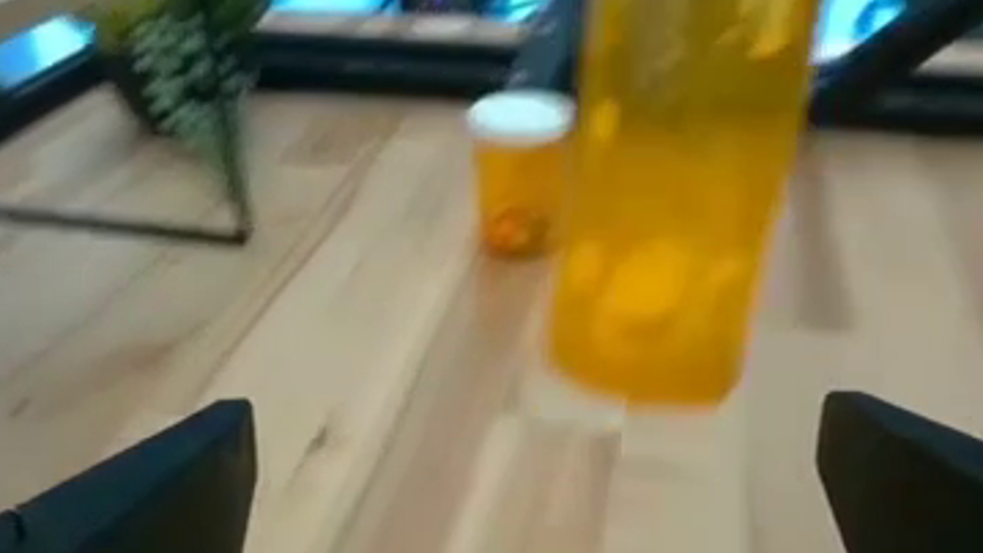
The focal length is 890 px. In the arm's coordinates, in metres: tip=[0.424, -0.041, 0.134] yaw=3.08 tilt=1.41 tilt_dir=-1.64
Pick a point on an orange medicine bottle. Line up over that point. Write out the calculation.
Orange medicine bottle: pixel (694, 83)
Going straight down, the gripper lands at: (537, 436)
Error right in the image ≈ 0.012 m
Error up in the image ≈ -0.003 m
Image right, in the arm's axes = (cos(yaw), sin(yaw)) = (cos(3.08), sin(3.08)) = (-0.998, 0.062)
Image up, in the arm's axes = (-sin(yaw), cos(yaw)) = (-0.062, -0.998)
Move = error right × image right + error up × image up = 0.012 × (-0.998, 0.062) + (-0.003) × (-0.062, -0.998) = (-0.012, 0.004) m
New position = tip + move = (0.424, -0.041) + (-0.012, 0.004) = (0.412, -0.037) m
Length of the move = √((-0.012)² + 0.004²) = 0.013 m
Lined up before moving (within 0.02 m)? 0.013 < 0.02, so yes
